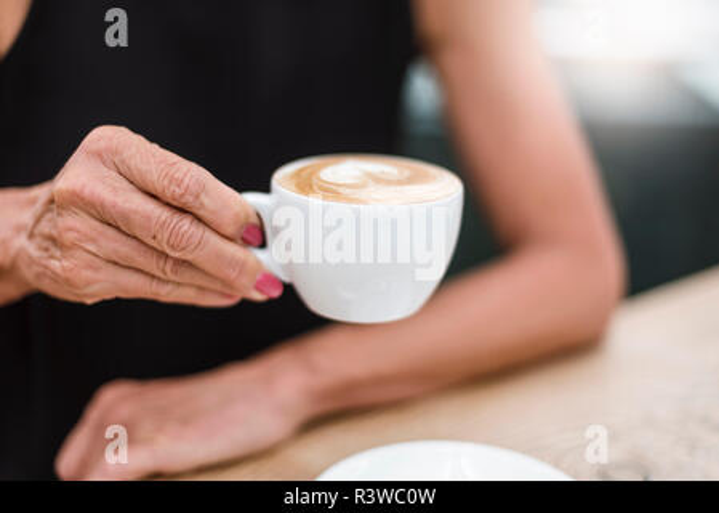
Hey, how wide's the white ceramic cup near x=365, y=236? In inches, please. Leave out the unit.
3.5
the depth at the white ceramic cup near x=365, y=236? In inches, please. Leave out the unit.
18.4
